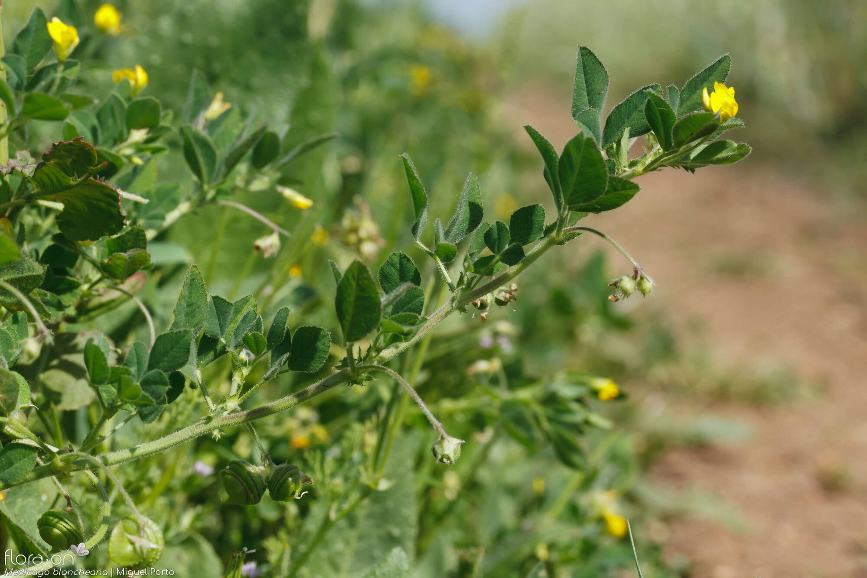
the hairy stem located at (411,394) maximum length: 0.019 meters
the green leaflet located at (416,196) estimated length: 0.016 meters
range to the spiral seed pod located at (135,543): 0.181 meters
